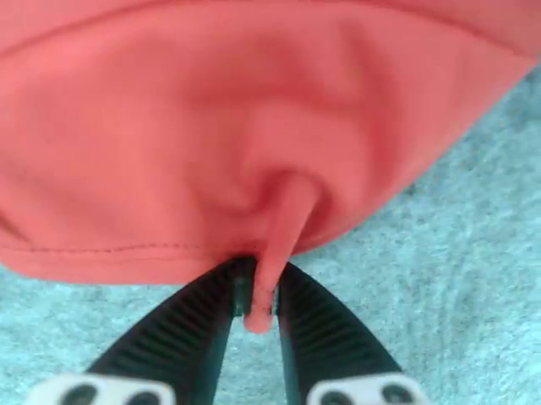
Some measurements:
Question: Does the gap between the lens and the spot at pixel (162, 354) exceed 4.7 cm? Write 1 for yes and 0 for no.
Answer: 1

Question: So how far away from us is the spot at pixel (497, 294) in this picture? Use a full sentence.
Answer: The spot at pixel (497, 294) has a depth from the camera of 14.1 cm.

Question: Need the farther of the spot at pixel (163, 360) and the spot at pixel (368, 258) from the camera. Use a full sentence.
Answer: Measured from the camera, the farther of the spot at pixel (163, 360) and the spot at pixel (368, 258) is the spot at pixel (368, 258).

Question: How far does the camera sit from the spot at pixel (183, 288)? Use a full sentence.
Answer: The scene depth at the spot at pixel (183, 288) is 10.8 cm.

